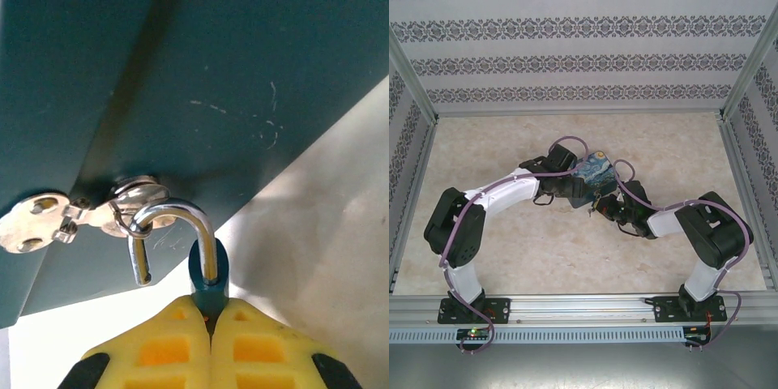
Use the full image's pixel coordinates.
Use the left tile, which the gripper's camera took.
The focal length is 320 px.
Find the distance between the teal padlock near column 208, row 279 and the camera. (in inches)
3.3
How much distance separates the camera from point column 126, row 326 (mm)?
184
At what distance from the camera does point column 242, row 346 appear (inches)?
2.8
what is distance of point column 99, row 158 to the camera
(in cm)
6.3
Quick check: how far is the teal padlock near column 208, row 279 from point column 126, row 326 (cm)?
12.1
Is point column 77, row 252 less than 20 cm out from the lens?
yes
